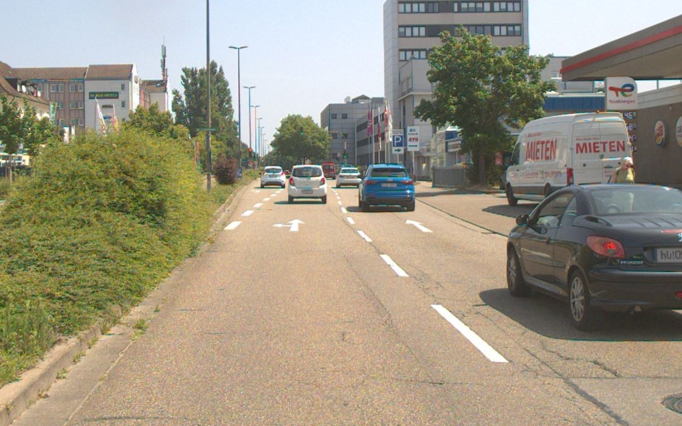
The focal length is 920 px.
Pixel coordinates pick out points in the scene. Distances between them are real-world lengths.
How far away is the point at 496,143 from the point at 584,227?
39.0 meters

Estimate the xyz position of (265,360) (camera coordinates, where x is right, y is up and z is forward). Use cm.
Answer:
(-59, -110, 725)

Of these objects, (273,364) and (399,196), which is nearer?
(273,364)

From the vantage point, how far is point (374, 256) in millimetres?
15904

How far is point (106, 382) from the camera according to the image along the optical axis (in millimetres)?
6480

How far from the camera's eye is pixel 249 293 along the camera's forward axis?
11202mm

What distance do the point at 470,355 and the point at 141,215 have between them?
5.61 metres

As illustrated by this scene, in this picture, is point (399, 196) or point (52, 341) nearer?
point (52, 341)

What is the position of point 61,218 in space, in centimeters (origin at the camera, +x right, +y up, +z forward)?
(-309, -6, 1010)

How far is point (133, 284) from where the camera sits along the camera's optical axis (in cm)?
1000

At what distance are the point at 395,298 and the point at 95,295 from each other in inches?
153

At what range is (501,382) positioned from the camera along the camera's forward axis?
6719 millimetres

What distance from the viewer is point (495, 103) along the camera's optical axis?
47851 mm

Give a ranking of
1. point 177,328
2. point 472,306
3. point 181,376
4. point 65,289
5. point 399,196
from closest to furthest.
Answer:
point 181,376
point 65,289
point 177,328
point 472,306
point 399,196

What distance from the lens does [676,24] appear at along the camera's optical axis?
30226mm

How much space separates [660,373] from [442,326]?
2.43m

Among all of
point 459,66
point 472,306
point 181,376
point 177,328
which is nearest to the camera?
point 181,376

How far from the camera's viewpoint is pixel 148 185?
12058 millimetres

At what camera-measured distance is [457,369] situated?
23.6 ft

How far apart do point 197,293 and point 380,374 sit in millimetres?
4623

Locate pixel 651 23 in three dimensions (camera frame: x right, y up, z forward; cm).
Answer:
(1071, 623, 3204)

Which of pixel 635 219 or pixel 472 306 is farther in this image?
pixel 472 306

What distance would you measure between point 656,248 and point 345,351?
2.78 meters
